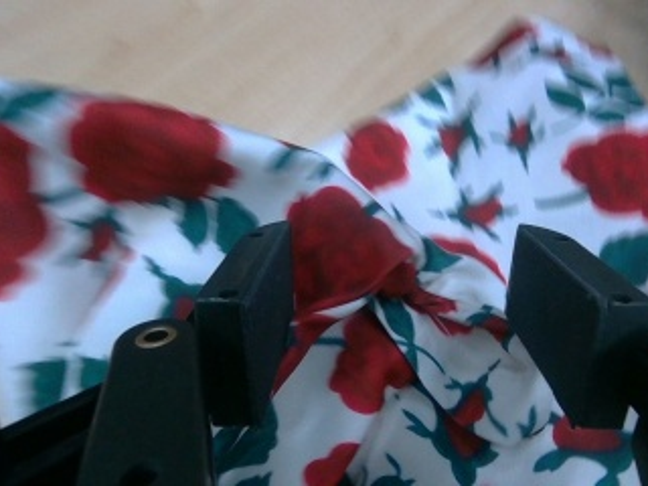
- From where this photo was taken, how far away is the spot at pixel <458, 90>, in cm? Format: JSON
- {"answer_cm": 17.1}
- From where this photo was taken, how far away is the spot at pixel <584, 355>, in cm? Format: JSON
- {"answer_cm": 6.7}
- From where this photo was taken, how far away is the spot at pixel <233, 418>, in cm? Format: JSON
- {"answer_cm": 7.2}
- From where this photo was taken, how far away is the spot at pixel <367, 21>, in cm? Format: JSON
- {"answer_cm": 22.5}
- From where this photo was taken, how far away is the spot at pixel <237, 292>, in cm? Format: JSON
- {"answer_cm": 7.1}
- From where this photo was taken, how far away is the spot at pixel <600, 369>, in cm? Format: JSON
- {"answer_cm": 6.5}
